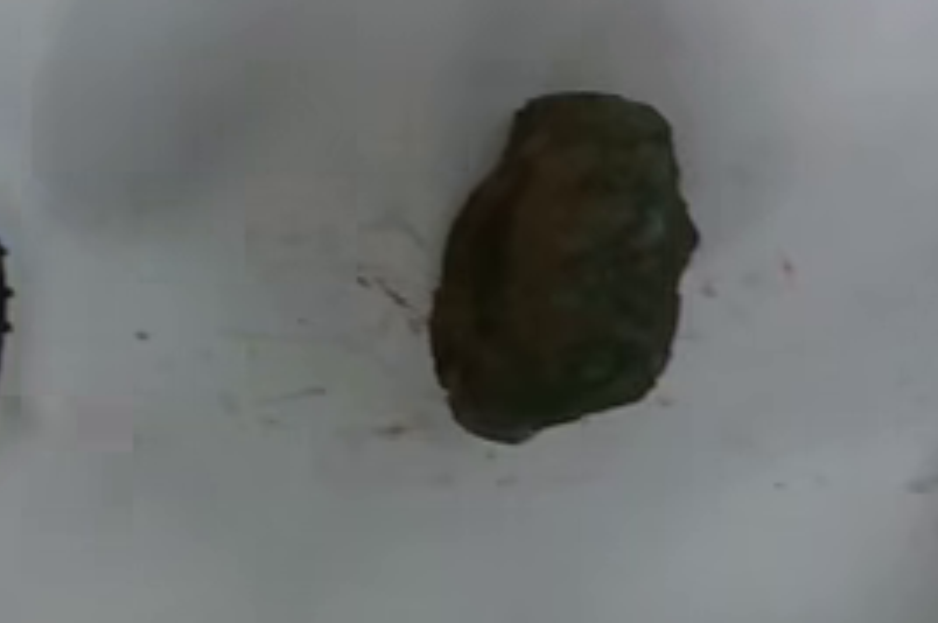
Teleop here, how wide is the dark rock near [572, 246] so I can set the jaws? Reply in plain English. It measures about 0.020 meters.
